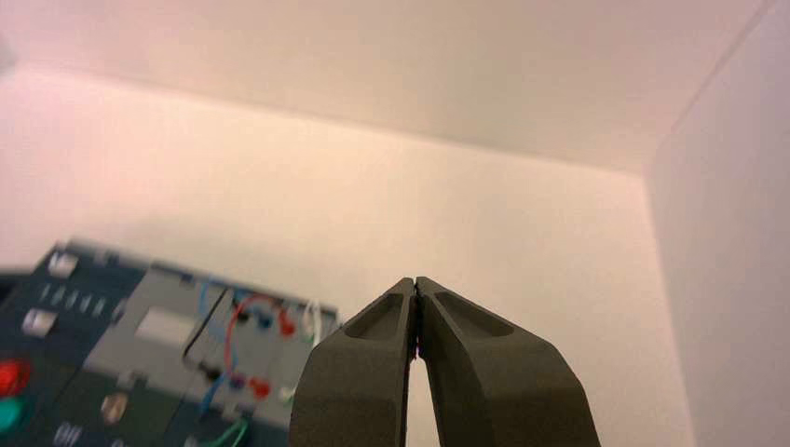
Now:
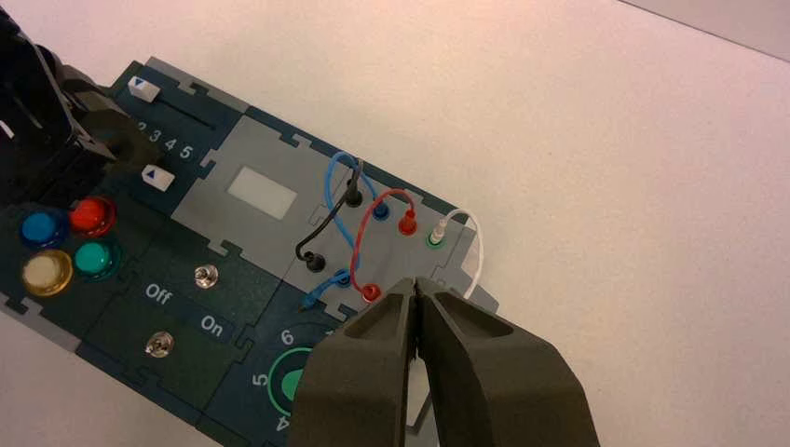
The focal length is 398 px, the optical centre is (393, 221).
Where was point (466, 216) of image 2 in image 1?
[334, 308]
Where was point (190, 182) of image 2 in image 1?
[102, 330]
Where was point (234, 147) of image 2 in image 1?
[141, 294]
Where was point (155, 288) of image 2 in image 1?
[65, 429]
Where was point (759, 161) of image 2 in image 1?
[564, 229]
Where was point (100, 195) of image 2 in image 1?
[15, 358]
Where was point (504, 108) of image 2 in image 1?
[371, 226]
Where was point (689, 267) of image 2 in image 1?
[534, 319]
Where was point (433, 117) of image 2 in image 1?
[316, 243]
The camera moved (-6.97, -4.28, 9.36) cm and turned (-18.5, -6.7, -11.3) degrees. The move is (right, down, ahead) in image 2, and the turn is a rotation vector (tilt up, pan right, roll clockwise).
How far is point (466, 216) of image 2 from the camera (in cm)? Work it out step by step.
In image 1: (334, 308)
Lens distortion: small
With the camera's turn undone = (334, 308) rotated by (18.5, 6.7, 11.3) degrees = (379, 170)
Shift in x = 379 - 466 = -87 px
Pixels from centre = 379 - 393 = -14 px
Depth = (focal length · move right - pixels from centre · move ahead) / shift = (398 · (-6.97) - (-14) · 9.36) / (-87) = (-2774.06 - (-131.04)) / (-87) = -2643.02 / (-87) = 30.4 cm
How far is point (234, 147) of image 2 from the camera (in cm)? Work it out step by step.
In image 1: (141, 294)
Lens distortion: small
With the camera's turn undone = (141, 294) rotated by (18.5, 6.7, 11.3) degrees = (203, 120)
Shift in x = 203 - 234 = -31 px
Pixels from centre = 203 - 393 = -190 px
Depth = (focal length · move right - pixels from centre · move ahead) / shift = (398 · (-6.97) - (-190) · 9.36) / (-31) = (-2774.06 - (-1778.4)) / (-31) = -995.66 / (-31) = 32.1 cm
